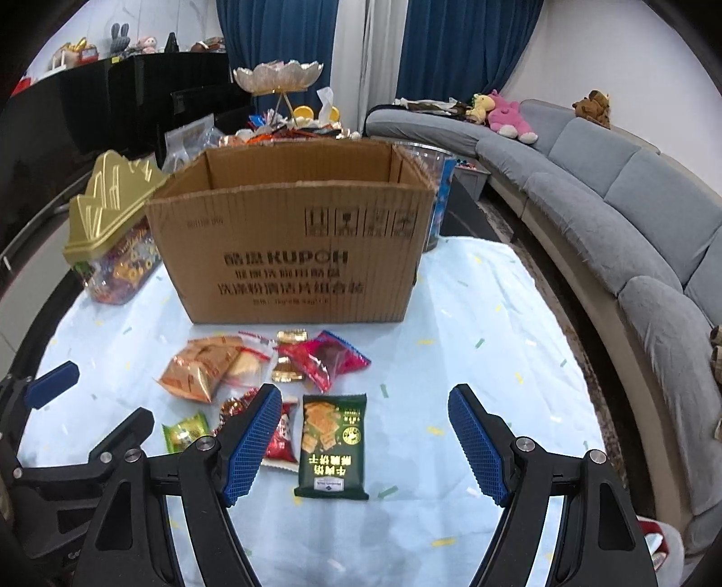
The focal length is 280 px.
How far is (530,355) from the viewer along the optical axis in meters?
0.27

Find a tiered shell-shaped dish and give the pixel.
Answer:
[280, 73]

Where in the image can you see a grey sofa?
(632, 212)

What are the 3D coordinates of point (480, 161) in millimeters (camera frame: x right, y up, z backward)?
(742, 960, -1502)

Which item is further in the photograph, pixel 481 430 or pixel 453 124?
pixel 453 124

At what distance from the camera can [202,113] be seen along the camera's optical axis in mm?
1270

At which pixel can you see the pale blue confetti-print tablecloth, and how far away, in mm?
(474, 325), 294 mm

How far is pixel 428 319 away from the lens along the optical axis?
11.65 inches

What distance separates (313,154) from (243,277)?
0.17 metres

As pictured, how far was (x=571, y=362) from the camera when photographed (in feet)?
0.85

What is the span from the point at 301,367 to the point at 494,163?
1571 mm

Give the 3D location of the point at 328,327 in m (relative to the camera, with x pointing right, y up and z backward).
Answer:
(-0.037, -0.017, -0.278)

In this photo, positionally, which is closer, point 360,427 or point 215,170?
point 360,427

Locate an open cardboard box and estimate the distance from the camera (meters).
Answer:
(293,253), 0.210 meters

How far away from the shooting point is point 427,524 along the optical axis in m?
0.15

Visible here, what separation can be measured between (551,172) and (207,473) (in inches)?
58.73

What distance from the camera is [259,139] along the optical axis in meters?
0.41

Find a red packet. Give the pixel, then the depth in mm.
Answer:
(282, 441), 182 mm

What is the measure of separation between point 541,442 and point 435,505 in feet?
0.38

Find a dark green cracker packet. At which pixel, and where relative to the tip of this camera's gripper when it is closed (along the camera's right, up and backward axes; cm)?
[334, 447], offset (-2.4, -6.4, -5.8)

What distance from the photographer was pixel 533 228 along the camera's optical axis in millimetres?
1040

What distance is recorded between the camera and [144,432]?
0.356 ft

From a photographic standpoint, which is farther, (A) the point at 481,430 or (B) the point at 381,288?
(B) the point at 381,288
